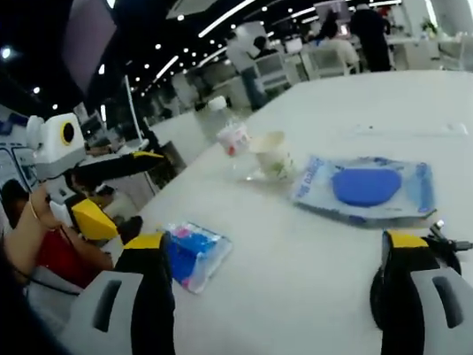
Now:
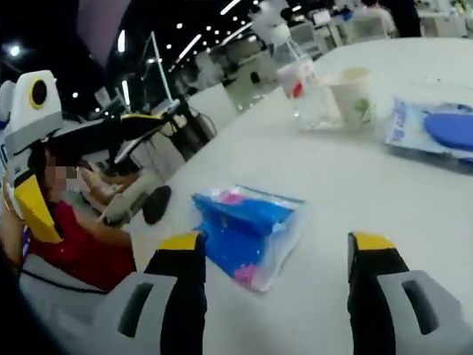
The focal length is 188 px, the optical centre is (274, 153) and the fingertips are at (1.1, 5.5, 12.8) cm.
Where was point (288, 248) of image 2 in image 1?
[212, 269]
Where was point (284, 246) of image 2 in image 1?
[209, 267]
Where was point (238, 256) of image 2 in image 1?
[182, 270]
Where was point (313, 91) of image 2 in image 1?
[244, 152]
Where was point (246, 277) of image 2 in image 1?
[186, 283]
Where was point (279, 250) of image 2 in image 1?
[207, 269]
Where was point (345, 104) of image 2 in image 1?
[265, 165]
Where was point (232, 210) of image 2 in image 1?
[183, 242]
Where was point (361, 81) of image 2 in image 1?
[275, 148]
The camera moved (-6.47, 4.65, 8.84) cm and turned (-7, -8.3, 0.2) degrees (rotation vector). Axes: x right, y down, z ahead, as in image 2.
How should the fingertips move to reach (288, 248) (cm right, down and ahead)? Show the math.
Match in image 1: (212, 269)
Lens distortion: too large to triangulate
Depth by eye ~ 15.5 cm
Right of the camera ~ 1.3 cm
Down from the camera ~ 8.7 cm
Offset = (right, down, depth) - fingertips = (1.3, 8.7, 15.5) - (1.1, 5.5, 12.8) = (0.2, 3.2, 2.7) cm
Would closing now pinch that exact spot? no
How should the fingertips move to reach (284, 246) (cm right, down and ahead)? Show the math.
Match in image 1: (209, 267)
Lens distortion: too large to triangulate
Depth by eye ~ 15.2 cm
Right of the camera ~ 0.9 cm
Down from the camera ~ 8.3 cm
Offset = (right, down, depth) - fingertips = (0.9, 8.3, 15.2) - (1.1, 5.5, 12.8) = (-0.2, 2.8, 2.4) cm
Would closing now pinch that exact spot? no
